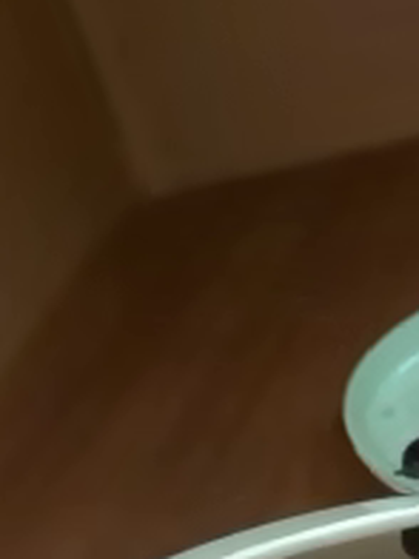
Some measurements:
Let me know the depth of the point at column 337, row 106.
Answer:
~81.4cm
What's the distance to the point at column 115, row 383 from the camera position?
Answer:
~64.4cm
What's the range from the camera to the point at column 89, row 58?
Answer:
~86.3cm
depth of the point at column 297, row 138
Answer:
~83.4cm
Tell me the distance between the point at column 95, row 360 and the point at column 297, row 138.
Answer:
~27.6cm
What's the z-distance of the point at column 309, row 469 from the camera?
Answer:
~49.5cm
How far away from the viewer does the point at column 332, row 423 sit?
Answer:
~52.3cm
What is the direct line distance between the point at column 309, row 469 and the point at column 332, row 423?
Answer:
~3.8cm
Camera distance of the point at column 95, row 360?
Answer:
~68.2cm
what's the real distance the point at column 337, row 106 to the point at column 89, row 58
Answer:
~21.9cm
